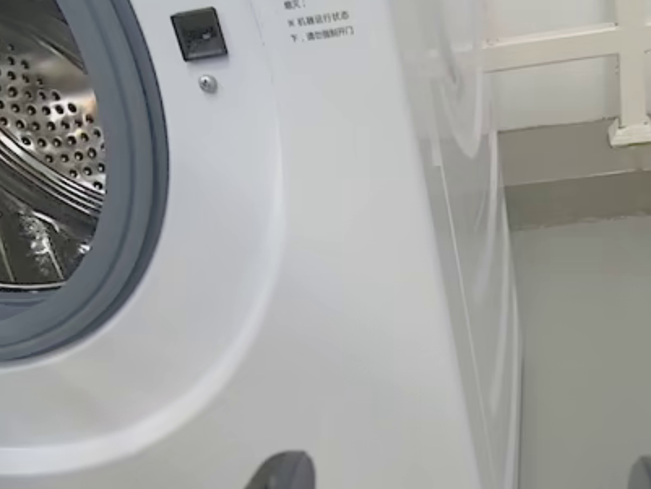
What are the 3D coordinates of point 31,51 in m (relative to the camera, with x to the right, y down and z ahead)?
(-0.229, -0.151, 0.695)

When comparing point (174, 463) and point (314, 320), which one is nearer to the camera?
point (314, 320)

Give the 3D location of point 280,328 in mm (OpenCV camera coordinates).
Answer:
(-24, 45, 433)

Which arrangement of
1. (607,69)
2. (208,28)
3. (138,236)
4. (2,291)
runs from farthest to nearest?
(607,69), (2,291), (138,236), (208,28)

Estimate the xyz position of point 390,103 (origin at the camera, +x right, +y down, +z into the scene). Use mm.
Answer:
(29, -62, 362)

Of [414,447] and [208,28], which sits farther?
[414,447]

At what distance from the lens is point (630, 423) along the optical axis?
720 millimetres

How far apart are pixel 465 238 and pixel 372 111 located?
0.424ft

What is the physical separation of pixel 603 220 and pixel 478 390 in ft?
2.237

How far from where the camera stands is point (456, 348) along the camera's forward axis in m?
0.421

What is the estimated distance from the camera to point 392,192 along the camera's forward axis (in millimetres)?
381

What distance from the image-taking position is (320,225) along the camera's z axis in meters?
0.398

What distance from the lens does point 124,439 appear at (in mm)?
513

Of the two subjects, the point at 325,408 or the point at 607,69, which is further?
the point at 607,69

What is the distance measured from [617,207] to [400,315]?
0.743 metres

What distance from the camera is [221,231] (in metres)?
0.434

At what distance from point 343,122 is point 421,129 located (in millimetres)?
36

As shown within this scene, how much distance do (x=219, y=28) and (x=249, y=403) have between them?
20.4 cm

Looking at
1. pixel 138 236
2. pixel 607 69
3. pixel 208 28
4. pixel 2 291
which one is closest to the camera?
pixel 208 28

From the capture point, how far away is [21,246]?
0.611 meters

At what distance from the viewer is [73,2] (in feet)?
1.280

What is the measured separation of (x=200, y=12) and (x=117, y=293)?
16.8 centimetres

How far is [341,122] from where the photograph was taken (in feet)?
1.220
